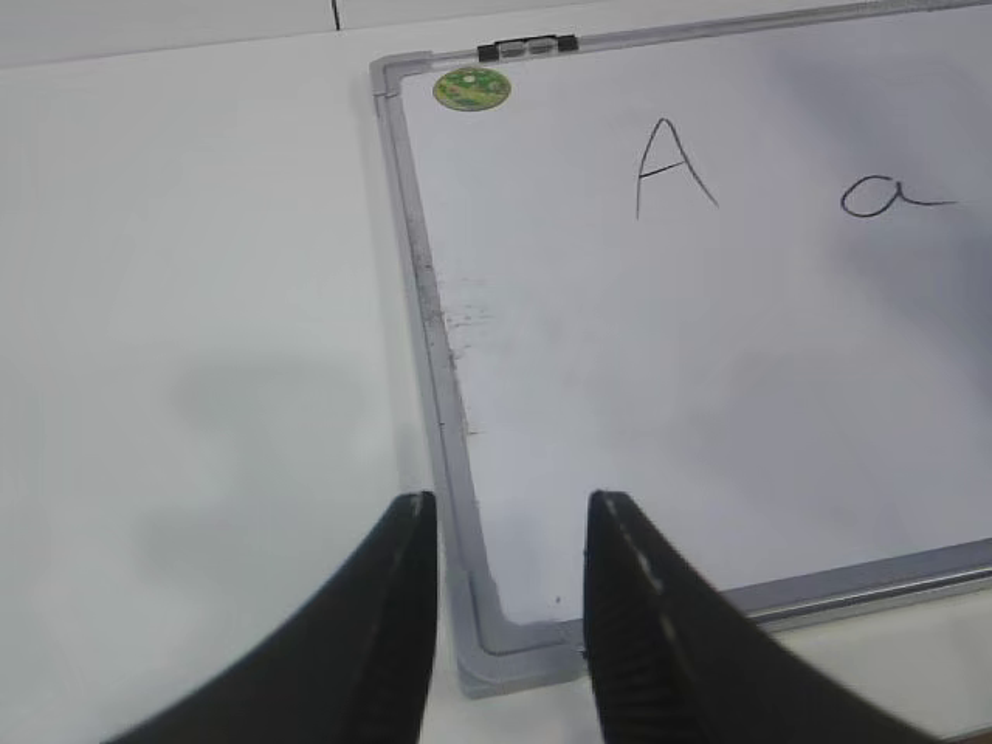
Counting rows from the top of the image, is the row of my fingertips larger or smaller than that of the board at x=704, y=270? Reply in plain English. The row number is larger for the fingertips.
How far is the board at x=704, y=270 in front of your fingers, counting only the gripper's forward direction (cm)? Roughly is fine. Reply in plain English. Along the tool axis, the board at x=704, y=270 sits beyond the tool tip by 33 cm.
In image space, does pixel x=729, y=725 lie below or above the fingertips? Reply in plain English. Pixel x=729, y=725 appears below the fingertips in the 2D image.
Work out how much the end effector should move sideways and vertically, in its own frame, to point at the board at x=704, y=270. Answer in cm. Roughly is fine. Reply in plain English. To line the gripper up with the board at x=704, y=270 in its own frame, it should move 12 cm to the right and 5 cm down.
